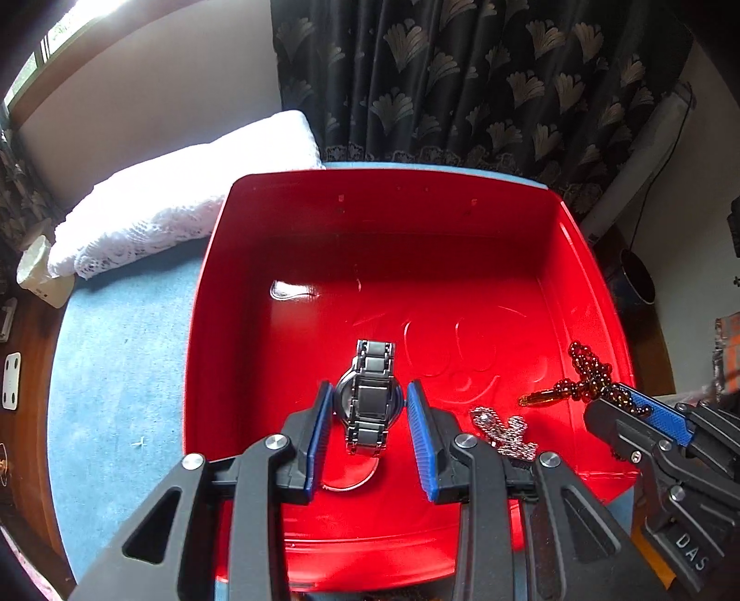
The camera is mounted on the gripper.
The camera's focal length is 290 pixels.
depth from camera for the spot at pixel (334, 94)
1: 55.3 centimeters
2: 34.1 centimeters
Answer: 1: 55.3 centimeters
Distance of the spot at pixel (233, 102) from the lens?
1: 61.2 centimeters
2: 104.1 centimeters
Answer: 1: 61.2 centimeters
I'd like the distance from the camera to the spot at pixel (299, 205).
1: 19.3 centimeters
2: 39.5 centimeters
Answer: 1: 19.3 centimeters
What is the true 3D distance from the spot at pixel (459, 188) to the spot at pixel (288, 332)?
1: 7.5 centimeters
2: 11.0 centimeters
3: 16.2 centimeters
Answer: 3: 16.2 centimeters
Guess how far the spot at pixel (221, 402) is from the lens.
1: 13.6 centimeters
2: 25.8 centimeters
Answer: 1: 13.6 centimeters
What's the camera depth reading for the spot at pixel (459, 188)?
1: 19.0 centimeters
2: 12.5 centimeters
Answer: 1: 19.0 centimeters
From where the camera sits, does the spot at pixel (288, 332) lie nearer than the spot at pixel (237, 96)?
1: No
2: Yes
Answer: 2: Yes
